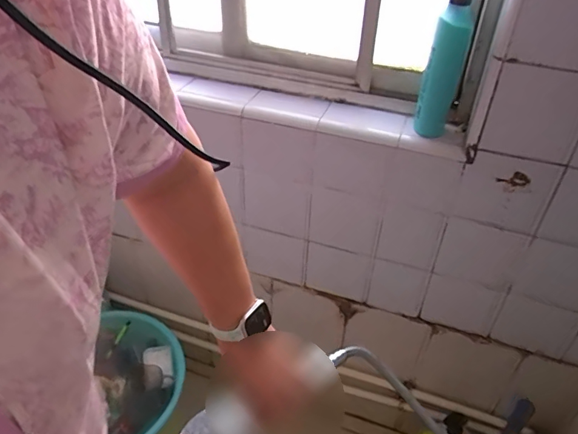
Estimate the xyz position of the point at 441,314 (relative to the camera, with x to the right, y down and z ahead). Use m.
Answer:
(0.340, 0.218, 1.020)

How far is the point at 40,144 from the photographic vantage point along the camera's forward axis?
246 millimetres

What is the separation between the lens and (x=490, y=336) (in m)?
1.00

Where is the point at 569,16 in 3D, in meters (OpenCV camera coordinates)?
(0.500, -0.357, 0.797)

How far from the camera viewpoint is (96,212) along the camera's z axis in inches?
12.47

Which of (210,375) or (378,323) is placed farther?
(210,375)

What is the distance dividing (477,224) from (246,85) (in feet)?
1.80

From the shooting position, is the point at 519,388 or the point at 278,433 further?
the point at 278,433

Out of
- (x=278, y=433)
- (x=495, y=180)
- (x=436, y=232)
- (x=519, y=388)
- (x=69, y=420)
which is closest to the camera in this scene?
(x=69, y=420)

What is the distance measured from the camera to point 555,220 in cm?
80.1

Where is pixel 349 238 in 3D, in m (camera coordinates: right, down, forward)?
(0.133, 0.046, 0.999)

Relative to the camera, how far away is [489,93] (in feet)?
2.51

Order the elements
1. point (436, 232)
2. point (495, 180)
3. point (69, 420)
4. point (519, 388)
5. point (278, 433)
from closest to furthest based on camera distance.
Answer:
point (69, 420), point (495, 180), point (436, 232), point (519, 388), point (278, 433)

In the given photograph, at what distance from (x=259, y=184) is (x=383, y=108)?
12.11 inches

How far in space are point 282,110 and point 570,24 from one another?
0.56 m

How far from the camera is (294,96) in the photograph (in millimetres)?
949

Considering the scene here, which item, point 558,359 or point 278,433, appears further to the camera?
point 278,433

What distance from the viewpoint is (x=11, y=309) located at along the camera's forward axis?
0.25 meters

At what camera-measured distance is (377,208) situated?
925 mm

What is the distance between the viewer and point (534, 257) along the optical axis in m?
0.86

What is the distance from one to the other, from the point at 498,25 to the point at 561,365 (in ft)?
2.40

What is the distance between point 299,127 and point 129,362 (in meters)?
0.70

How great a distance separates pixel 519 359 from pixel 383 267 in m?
0.40
